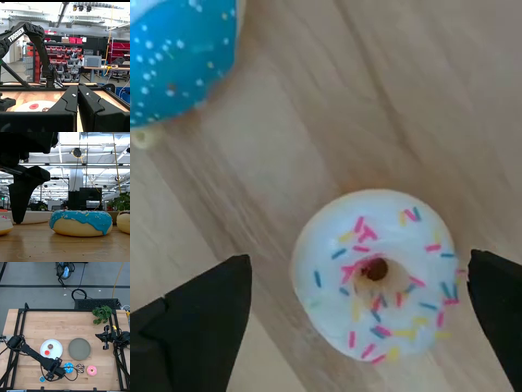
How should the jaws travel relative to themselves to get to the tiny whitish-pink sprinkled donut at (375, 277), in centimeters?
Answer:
right 0.6 centimeters / down 0.6 centimeters / forward 0.0 centimeters
